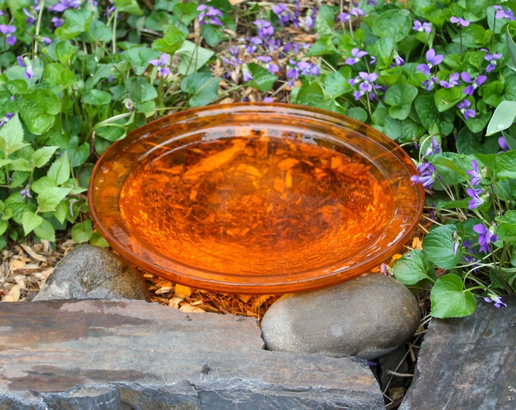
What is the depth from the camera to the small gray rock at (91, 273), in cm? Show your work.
Edge pixels: (32, 300), (150, 300)
True size across the line of sight ≈ 12.1 cm
Size in the image = 150 - 32 = 118 px
Focal length ≈ 1620 px
Distance from the camera = focal length · true size / size in the image = 1620 · 12.1 / 118 = 166.1 cm
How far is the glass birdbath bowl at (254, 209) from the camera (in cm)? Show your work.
Edge pixels: (87, 198), (423, 198)
True size across the line of sight ≈ 35.4 cm
Size in the image = 423 - 87 = 336 px
Distance from the camera = focal length · true size / size in the image = 1620 · 35.4 / 336 = 170.7 cm
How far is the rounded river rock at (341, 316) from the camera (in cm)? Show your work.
Edge pixels: (264, 343), (418, 303)
True size across the line of sight ≈ 15.7 cm
Size in the image = √((418 - 264)² + (343 - 303)²) = 159 px
Distance from the camera = focal length · true size / size in the image = 1620 · 15.7 / 159 = 160.0 cm
